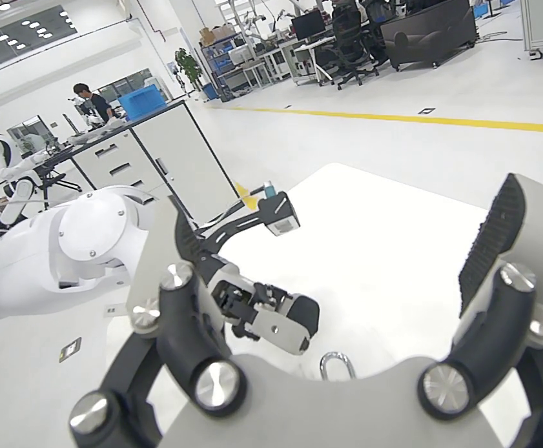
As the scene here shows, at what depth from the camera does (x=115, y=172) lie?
253.5 centimetres

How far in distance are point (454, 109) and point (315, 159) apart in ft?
4.217

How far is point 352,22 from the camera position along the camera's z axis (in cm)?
402.7

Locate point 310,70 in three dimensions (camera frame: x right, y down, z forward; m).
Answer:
(0.714, -2.819, 5.278)

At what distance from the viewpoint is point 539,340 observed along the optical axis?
6.7 centimetres

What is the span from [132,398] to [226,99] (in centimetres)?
725.5

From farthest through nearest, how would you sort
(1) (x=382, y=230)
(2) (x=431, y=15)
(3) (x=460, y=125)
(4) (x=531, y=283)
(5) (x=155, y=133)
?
1. (2) (x=431, y=15)
2. (5) (x=155, y=133)
3. (3) (x=460, y=125)
4. (1) (x=382, y=230)
5. (4) (x=531, y=283)

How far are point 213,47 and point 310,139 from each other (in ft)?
13.252

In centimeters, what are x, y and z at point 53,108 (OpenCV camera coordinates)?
(-415.0, -219.0, 605.7)

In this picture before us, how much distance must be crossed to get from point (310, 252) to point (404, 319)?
21.7 cm

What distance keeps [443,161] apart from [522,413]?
1.891 m

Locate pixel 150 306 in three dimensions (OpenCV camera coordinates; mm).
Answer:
(-31, 22, 91)

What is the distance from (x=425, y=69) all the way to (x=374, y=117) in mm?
1416

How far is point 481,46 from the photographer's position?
325.5 centimetres

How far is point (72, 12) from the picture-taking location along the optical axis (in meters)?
5.980

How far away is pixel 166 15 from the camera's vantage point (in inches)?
238.48

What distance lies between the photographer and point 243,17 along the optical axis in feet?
19.937

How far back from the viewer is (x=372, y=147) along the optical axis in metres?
2.429

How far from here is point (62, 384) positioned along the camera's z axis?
6.467 feet

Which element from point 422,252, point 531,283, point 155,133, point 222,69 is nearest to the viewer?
point 531,283

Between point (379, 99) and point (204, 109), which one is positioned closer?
point (379, 99)

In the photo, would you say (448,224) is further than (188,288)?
Yes

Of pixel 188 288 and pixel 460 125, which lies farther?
pixel 460 125
